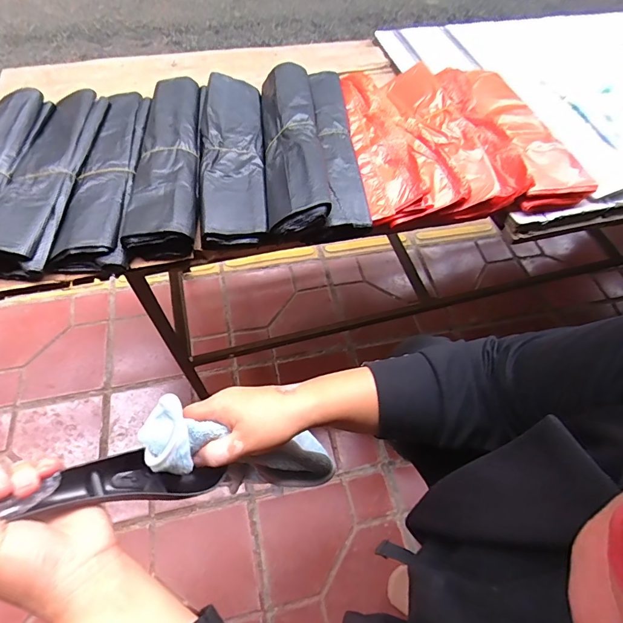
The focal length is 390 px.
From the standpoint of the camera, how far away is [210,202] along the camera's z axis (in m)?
0.50

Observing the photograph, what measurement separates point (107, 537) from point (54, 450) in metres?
0.72

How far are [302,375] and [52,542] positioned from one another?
782mm

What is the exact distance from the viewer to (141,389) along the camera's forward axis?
0.96m

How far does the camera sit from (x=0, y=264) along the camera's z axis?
45.7cm

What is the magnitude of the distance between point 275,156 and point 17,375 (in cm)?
87.8

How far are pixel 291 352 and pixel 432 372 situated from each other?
26.88 inches

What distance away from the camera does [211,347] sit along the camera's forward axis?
3.419 feet

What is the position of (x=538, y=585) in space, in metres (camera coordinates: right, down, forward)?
(0.130, 0.156, 0.223)

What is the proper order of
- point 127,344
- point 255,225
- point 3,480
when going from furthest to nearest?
point 127,344 → point 255,225 → point 3,480

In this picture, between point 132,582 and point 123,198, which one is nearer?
point 132,582

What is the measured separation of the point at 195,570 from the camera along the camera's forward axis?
30.45 inches

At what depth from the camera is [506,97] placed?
2.313ft

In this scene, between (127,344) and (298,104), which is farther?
(127,344)

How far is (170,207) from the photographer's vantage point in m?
0.48

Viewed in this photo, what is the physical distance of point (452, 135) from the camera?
24.28 inches

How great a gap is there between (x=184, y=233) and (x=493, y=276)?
1155 millimetres

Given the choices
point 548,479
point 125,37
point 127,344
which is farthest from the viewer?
point 125,37

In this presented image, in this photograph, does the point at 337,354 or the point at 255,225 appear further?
the point at 337,354

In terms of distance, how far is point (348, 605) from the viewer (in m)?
0.76

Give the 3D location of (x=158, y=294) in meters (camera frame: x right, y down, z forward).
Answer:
(-0.312, -0.034, 0.796)

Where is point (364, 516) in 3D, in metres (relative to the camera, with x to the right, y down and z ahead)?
(0.114, 0.443, 0.841)

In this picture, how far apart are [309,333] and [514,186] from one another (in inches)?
18.27
